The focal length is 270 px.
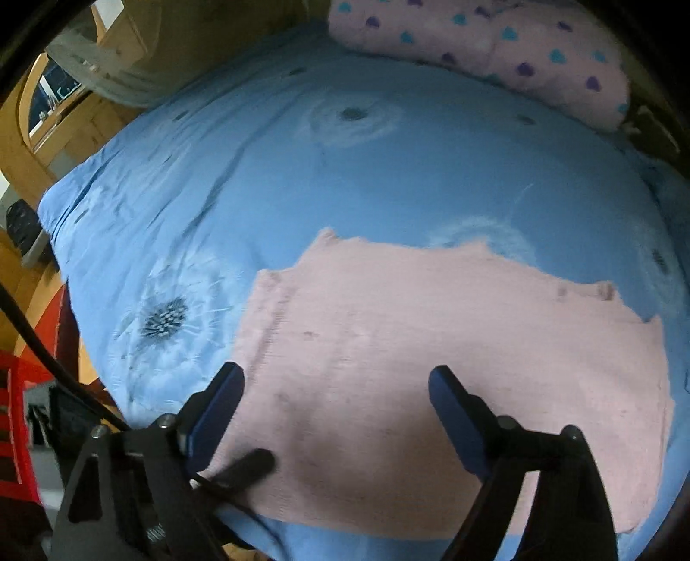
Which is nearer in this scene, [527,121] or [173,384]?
[173,384]

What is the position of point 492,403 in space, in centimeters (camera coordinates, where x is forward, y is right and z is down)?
(15.6, 11.5, 7.7)

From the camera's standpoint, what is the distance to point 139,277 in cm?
26.3

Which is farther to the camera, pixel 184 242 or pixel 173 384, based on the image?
pixel 184 242

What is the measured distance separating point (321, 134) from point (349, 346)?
31.0 cm

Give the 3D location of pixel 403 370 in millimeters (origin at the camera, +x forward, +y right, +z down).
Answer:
(177, 49, 51)

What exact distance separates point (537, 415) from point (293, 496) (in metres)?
0.185

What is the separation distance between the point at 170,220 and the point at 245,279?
17.7 centimetres

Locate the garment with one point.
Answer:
(428, 365)

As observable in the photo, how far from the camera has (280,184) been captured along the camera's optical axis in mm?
293

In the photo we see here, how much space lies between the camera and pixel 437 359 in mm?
179

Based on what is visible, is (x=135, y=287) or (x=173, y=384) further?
(x=135, y=287)

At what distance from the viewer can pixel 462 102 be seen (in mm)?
357

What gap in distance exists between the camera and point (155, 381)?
0.635 ft

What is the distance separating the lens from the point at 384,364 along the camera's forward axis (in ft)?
0.595

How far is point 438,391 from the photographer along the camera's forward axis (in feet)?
0.335

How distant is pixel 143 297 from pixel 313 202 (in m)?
0.216

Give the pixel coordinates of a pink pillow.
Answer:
(496, 48)

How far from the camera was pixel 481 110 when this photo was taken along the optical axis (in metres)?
0.343

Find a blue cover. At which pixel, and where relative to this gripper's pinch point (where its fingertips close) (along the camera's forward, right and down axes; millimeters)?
[388,181], offset (143, 60, -165)
